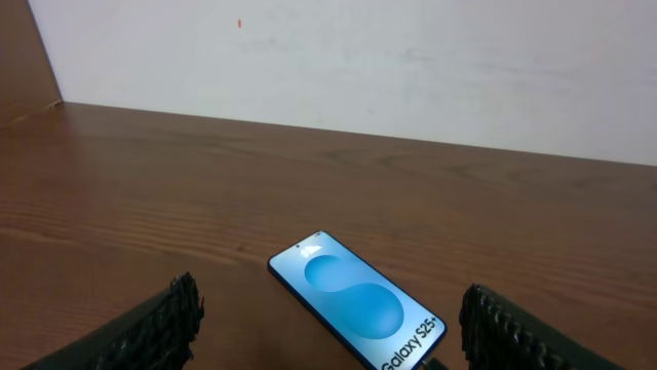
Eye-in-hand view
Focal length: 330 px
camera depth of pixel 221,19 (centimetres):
53.5
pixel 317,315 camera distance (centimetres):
27.4
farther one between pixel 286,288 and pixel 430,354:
pixel 286,288
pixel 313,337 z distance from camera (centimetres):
26.2
